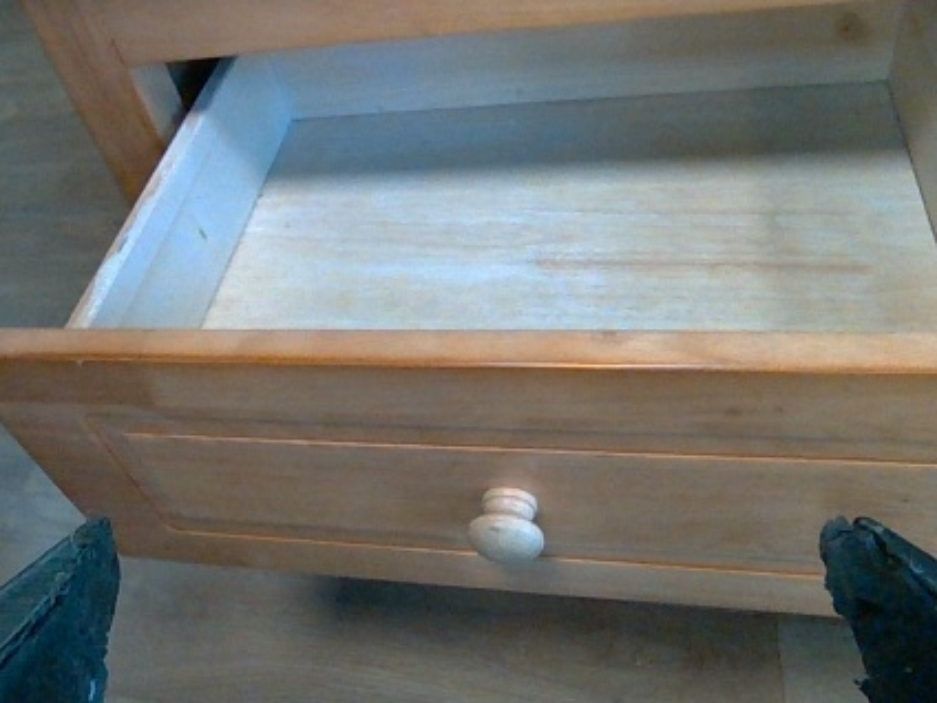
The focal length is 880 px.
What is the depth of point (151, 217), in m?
0.382
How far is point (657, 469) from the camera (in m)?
0.266
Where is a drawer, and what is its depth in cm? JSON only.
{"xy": [721, 286], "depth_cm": 38.5}
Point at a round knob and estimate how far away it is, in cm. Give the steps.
Position in the image: (504, 531)
Edges: (506, 489), (506, 562)
Apparent size = 562 - 489 = 73 px
Real size ≈ 2.3 cm
Depth = focal length × real size / apparent size = 880 × 2.3 / 73 = 27.7 cm
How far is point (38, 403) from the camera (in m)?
0.307
